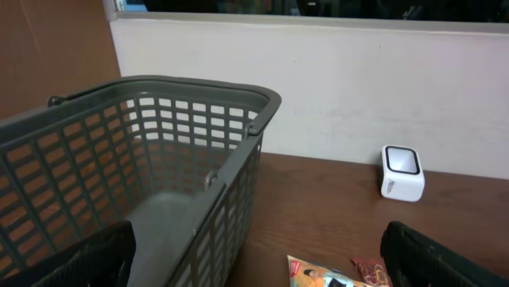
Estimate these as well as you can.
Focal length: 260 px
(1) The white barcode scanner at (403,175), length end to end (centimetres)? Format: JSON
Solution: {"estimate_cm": 13.5}
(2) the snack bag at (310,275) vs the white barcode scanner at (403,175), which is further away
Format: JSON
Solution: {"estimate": "white barcode scanner"}
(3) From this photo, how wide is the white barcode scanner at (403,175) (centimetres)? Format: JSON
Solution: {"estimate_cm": 8.9}
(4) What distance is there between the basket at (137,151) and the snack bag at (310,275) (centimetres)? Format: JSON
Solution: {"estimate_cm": 38.2}
